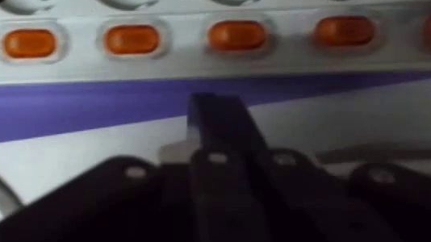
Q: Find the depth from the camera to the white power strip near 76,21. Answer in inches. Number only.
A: 9.1
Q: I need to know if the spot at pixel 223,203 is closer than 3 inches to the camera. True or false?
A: False
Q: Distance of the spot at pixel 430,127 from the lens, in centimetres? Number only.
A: 28.9
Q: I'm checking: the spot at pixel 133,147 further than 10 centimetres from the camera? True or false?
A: True
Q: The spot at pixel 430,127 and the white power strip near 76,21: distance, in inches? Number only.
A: 6.6
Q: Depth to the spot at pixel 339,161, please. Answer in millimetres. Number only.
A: 285
